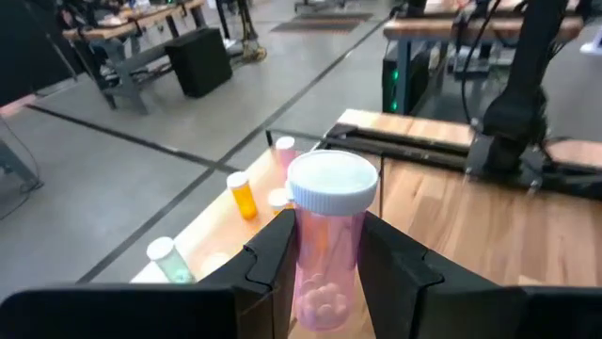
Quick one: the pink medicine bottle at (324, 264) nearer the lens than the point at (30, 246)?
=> yes
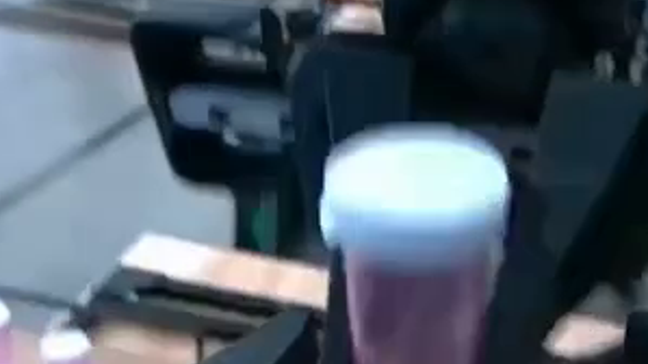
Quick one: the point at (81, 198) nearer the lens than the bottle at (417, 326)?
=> no
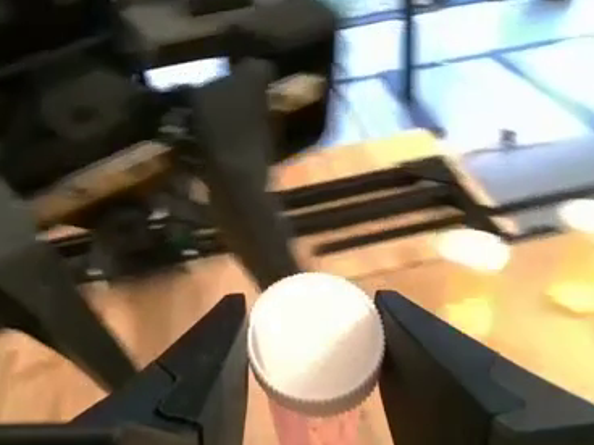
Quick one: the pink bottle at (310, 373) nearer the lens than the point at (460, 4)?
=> yes
